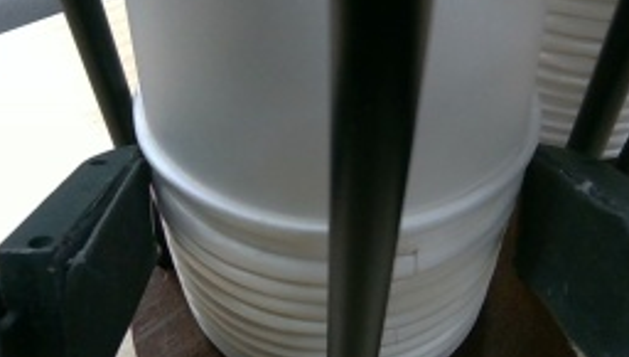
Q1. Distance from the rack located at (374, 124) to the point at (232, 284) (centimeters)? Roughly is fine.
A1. Close to 5 centimeters.

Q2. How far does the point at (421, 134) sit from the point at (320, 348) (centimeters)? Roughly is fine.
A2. Around 4 centimeters.

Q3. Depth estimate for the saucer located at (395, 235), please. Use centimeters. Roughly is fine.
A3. This photo doesn't show any saucer.

